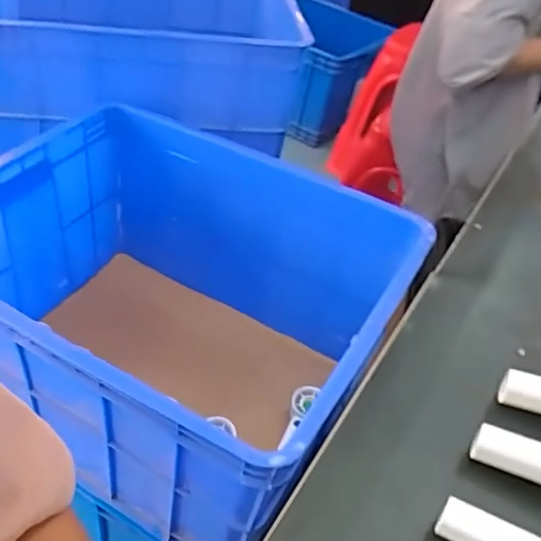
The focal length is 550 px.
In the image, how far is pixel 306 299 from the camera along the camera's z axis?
41.03 inches

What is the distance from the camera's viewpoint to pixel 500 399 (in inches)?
21.02

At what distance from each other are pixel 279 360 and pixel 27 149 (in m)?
0.571

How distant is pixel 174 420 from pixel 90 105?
701 mm

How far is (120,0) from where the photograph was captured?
1444 mm

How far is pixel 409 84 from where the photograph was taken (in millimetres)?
1524

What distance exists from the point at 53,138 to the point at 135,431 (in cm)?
54.3

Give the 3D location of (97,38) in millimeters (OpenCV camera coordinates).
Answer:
(-302, -390, 971)

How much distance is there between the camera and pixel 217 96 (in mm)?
1072

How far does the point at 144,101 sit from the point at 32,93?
0.204 m

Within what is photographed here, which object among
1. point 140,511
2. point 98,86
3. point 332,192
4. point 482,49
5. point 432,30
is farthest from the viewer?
point 432,30

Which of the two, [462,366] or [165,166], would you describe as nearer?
[462,366]

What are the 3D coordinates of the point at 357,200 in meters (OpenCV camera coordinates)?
(0.123, -0.099, 0.887)

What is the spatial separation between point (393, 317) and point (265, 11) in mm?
1075

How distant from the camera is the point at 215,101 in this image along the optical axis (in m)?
1.077

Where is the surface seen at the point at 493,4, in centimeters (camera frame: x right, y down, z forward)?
(41.6, -50.3, 124.7)

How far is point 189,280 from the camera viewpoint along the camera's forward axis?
116.4 centimetres

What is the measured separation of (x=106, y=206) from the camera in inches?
43.46

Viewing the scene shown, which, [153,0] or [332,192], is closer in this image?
[332,192]

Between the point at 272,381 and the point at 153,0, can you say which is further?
the point at 153,0

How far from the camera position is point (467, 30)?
4.158ft

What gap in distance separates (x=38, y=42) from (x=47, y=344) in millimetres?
639

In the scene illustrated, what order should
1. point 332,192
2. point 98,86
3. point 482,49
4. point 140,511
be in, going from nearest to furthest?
1. point 140,511
2. point 332,192
3. point 98,86
4. point 482,49
